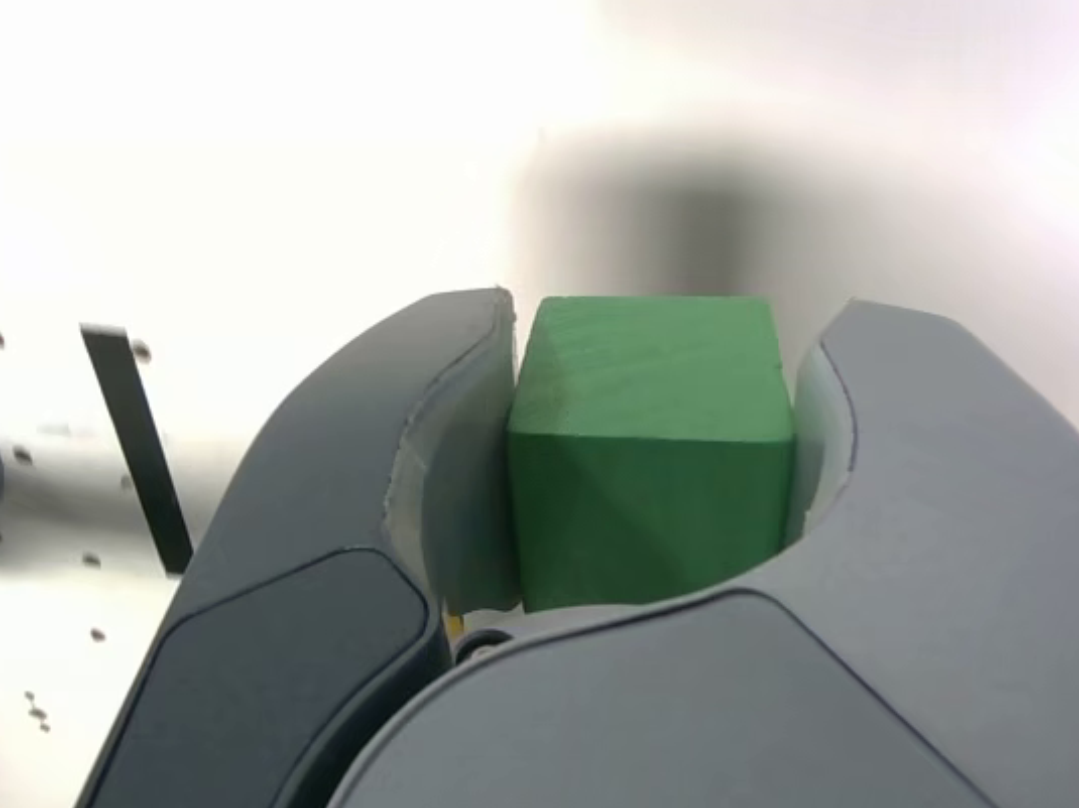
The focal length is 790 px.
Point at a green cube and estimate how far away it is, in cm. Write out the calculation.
Position in the image: (652, 420)
Opposite edges: (508, 455), (791, 449)
Size in the image = sqrt((791 - 508)^2 + (455 - 449)^2) = 283 px
True size ≈ 3.6 cm
Depth = focal length * true size / size in the image = 790 * 3.6 / 283 = 10.0 cm
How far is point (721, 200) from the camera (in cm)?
24.8
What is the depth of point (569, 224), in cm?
26.0
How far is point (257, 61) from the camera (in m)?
0.24
